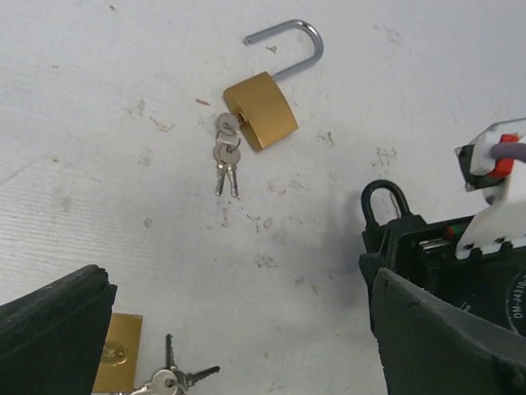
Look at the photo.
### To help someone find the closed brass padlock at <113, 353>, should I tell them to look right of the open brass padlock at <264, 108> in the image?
no

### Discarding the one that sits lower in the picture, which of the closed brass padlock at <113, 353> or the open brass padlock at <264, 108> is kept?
the open brass padlock

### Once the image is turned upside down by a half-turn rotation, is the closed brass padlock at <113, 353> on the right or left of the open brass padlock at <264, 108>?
right

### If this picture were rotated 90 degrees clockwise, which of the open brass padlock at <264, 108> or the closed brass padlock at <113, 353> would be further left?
the closed brass padlock

